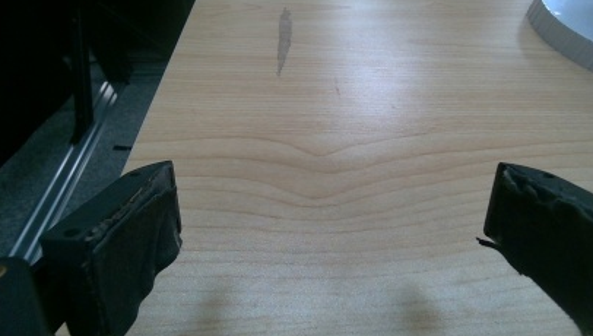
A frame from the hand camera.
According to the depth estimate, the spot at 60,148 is 115.2 centimetres from the camera.
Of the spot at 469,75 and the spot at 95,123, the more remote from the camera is the spot at 95,123.
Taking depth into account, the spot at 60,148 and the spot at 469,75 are 136.2 centimetres apart.
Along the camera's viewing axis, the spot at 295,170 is 14.6 centimetres out.
